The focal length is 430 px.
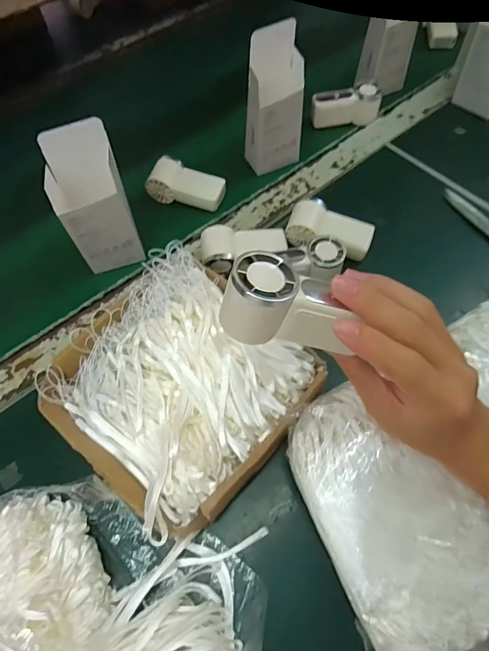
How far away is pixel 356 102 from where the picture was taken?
1.884 ft

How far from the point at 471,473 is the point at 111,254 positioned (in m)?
0.395

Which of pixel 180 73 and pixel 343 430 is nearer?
pixel 343 430

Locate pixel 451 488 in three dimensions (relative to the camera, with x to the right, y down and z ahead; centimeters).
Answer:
(15.8, 12.4, 32.6)

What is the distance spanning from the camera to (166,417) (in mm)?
373

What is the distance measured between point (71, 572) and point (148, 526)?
0.227 ft

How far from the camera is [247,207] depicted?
1.742 feet

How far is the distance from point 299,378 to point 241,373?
50 mm

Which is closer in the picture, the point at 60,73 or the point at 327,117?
the point at 327,117

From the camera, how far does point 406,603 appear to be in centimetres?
30.4

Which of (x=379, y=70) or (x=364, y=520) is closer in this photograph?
(x=364, y=520)

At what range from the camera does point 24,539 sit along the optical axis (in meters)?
0.332

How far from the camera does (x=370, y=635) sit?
311 mm

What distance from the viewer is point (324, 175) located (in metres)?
0.548

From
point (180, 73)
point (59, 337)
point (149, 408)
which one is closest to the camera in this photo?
point (149, 408)

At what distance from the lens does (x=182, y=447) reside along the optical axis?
36.9 cm

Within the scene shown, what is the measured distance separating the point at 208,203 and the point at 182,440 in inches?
11.50

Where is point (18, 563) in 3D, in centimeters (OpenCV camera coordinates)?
(-16.4, 17.3, 31.0)

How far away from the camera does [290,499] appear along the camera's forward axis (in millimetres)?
379

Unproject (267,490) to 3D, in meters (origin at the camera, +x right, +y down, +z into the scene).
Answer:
(0.021, 0.147, 0.381)

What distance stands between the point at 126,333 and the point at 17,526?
17.8 centimetres

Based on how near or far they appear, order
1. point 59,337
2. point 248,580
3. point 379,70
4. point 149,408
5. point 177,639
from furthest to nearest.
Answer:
point 379,70 → point 59,337 → point 149,408 → point 248,580 → point 177,639

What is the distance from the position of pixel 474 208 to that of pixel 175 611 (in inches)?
20.33
